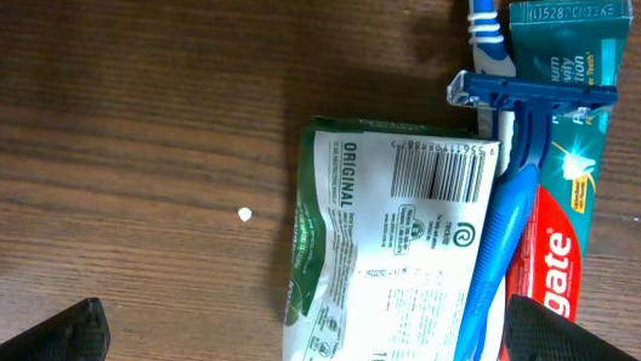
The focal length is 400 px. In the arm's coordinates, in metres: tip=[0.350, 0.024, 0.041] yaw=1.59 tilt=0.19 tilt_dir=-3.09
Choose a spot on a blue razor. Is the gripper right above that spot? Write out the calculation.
Blue razor: pixel (538, 100)
Where the gripper would land: (297, 257)
Gap right in the image ≈ 0.066 m
Gap up in the image ≈ 0.052 m
Image right, in the arm's axes = (cos(yaw), sin(yaw)) = (cos(1.59), sin(1.59)) = (-0.019, 1.000)
Image up, in the arm's axes = (-sin(yaw), cos(yaw)) = (-1.000, -0.019)
Move = gap right × image right + gap up × image up = 0.066 × (-0.019, 1.000) + 0.052 × (-1.000, -0.019) = (-0.053, 0.065) m
Goal = tip + move = (0.350, 0.024) + (-0.053, 0.065) = (0.297, 0.089) m
Length of the move = √((-0.053)² + 0.065²) = 0.084 m
Lined up (within 0.02 m)? 0.084 ≥ 0.02, so no
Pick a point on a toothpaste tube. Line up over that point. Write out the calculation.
Toothpaste tube: pixel (568, 32)
Where the gripper would land: (297, 257)
Gap right in the image ≈ 0.081 m
Gap up in the image ≈ 0.071 m
Image right, in the arm's axes = (cos(yaw), sin(yaw)) = (cos(1.59), sin(1.59)) = (-0.019, 1.000)
Image up, in the arm's axes = (-sin(yaw), cos(yaw)) = (-1.000, -0.019)
Move = gap right × image right + gap up × image up = 0.081 × (-0.019, 1.000) + 0.071 × (-1.000, -0.019) = (-0.073, 0.080) m
Goal = tip + move = (0.350, 0.024) + (-0.073, 0.080) = (0.277, 0.104) m
Length of the move = √((-0.073)² + 0.080²) = 0.108 m
Lined up before the move (within 0.02 m)? 0.108 ≥ 0.02, so no
